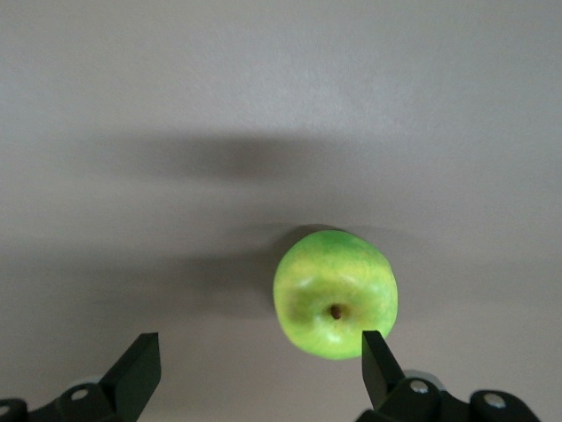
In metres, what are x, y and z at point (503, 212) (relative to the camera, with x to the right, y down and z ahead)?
(0.168, 0.001, 0.256)

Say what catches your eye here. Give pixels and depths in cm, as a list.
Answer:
- apple (335,292): 20.4 cm

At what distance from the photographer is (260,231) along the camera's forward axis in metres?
0.263

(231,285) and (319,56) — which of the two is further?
(231,285)

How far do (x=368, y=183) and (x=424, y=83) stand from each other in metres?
0.078

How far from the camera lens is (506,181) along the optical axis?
251 millimetres

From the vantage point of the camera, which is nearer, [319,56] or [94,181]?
[319,56]

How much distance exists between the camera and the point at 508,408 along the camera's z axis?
0.297ft

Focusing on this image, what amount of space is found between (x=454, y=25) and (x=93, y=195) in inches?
11.13

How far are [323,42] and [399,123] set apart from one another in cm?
7.7

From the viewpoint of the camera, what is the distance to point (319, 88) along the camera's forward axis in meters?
0.239

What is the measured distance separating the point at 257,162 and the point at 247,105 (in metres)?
0.040

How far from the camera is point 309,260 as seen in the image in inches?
8.28

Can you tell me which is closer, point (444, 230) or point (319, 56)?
point (319, 56)

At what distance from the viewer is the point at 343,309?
21.0 centimetres

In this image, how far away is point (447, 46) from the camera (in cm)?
23.1

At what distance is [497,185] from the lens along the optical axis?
252mm

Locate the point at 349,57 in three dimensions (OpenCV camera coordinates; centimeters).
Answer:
(4.7, -10.5, 23.4)
